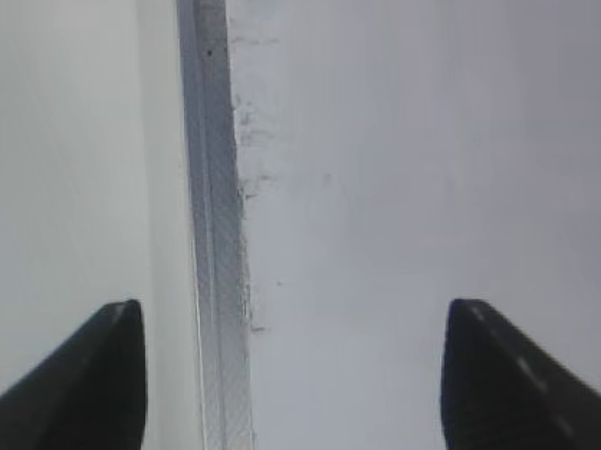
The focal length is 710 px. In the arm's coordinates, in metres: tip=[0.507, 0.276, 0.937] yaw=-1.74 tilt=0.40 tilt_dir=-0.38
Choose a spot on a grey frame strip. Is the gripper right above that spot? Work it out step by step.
Grey frame strip: at (222, 317)
Where the gripper would land: (258, 261)
Offset right in the image ≈ -0.013 m
Offset up in the image ≈ -0.020 m
Image right, in the arm's axes = (cos(yaw), sin(yaw)) = (cos(-1.74), sin(-1.74)) = (-0.168, -0.986)
Image up, in the arm's axes = (-sin(yaw), cos(yaw)) = (0.986, -0.168)
Move = offset right · image right + offset up · image up = -0.013 · (-0.168, -0.986) + (-0.020) · (0.986, -0.168) = (-0.018, 0.016) m
New position = tip + move = (0.507, 0.276) + (-0.018, 0.016) = (0.489, 0.292) m
Distance to move = √((-0.018)² + 0.016²) = 0.024 m
Lined up (within 0.02 m)? 0.024 ≥ 0.02, so no
